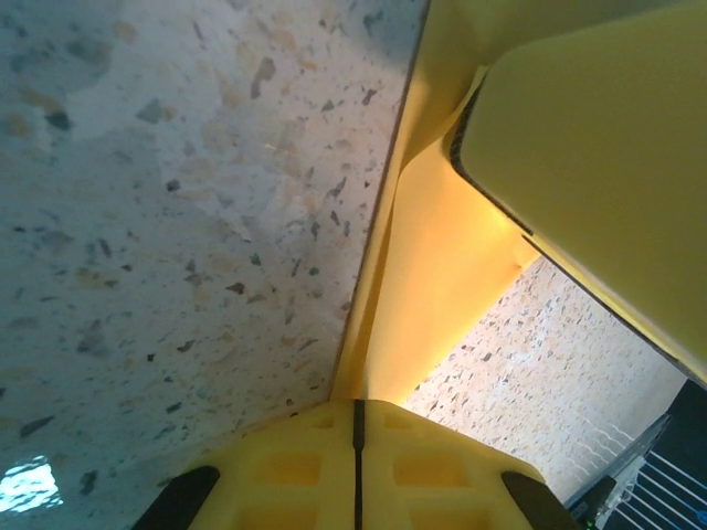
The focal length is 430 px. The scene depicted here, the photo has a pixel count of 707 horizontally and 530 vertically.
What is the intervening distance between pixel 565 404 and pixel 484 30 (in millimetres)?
197

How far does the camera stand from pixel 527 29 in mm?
76

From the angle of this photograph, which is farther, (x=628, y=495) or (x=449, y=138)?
(x=628, y=495)

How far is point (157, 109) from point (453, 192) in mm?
56

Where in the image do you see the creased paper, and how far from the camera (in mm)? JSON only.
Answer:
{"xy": [431, 287], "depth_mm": 94}

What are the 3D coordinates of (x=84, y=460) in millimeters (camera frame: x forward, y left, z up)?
(60, 38, -28)

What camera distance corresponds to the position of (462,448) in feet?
0.22

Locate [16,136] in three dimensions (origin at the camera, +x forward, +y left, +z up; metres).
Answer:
(0.041, 0.032, 0.012)

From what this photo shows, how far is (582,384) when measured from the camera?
218 millimetres

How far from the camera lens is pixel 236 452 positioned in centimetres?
6.7

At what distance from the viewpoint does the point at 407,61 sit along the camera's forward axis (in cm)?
6.5

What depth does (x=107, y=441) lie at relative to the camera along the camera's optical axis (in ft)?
0.20

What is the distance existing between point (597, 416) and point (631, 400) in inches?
3.37

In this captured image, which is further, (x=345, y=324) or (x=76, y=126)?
(x=345, y=324)

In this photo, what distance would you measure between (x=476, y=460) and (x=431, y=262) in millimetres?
40

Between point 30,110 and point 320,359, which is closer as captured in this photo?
point 30,110

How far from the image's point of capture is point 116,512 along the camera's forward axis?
0.07 m

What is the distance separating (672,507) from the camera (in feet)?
1.91
